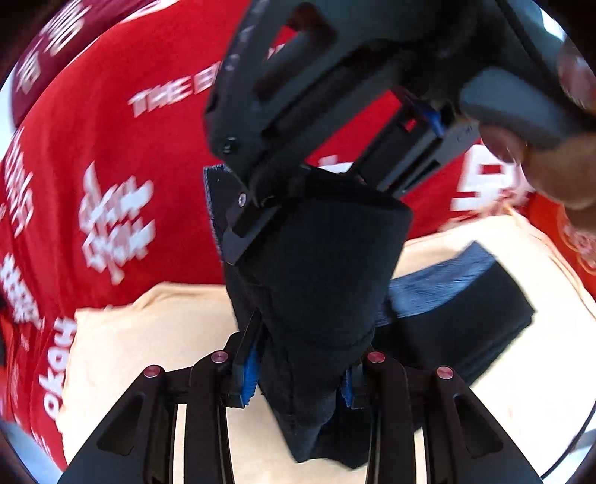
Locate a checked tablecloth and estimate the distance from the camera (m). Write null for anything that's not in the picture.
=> null
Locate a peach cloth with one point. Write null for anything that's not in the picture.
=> column 149, row 346
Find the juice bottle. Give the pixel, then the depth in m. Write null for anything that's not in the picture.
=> null
